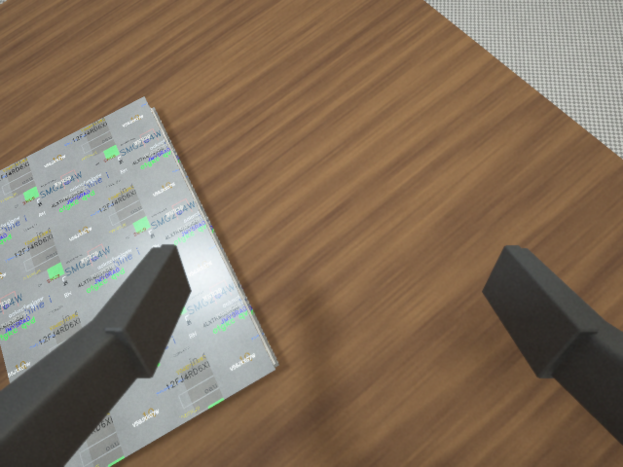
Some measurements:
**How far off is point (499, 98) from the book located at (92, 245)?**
27.6 centimeters

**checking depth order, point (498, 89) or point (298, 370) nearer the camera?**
Point (298, 370)

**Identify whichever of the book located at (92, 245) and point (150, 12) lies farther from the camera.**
Point (150, 12)

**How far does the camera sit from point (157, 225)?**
17.5 centimeters

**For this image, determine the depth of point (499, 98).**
19.2 centimeters

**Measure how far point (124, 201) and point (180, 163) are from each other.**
4.2 centimeters

